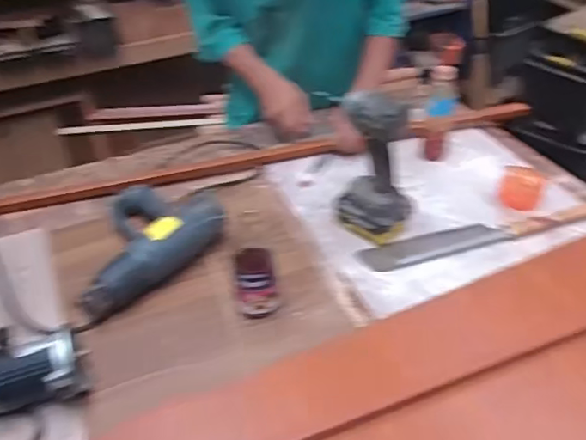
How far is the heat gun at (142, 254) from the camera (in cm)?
88.5
